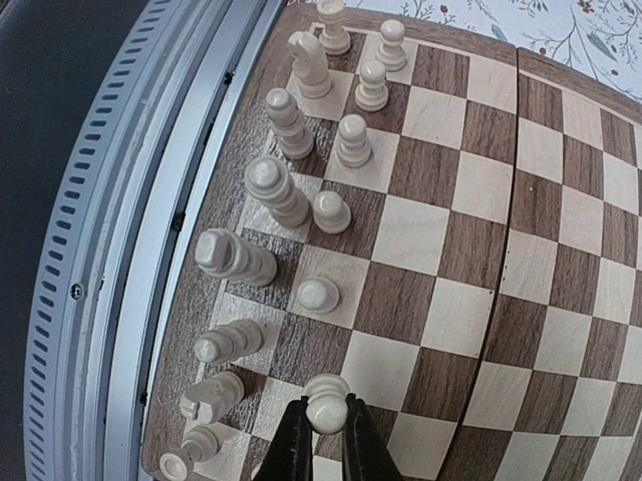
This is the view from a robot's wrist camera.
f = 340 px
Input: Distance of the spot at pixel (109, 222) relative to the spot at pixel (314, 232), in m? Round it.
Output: Around 0.14 metres.
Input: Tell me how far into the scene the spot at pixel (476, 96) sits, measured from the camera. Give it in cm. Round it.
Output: 15 centimetres, roughly.
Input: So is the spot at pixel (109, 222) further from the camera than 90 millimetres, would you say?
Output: Yep.
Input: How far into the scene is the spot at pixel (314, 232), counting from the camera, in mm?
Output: Roughly 150 millimetres.
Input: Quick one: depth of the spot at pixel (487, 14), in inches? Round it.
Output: Estimated at 8 inches.
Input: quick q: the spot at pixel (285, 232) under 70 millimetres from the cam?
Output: Nope.
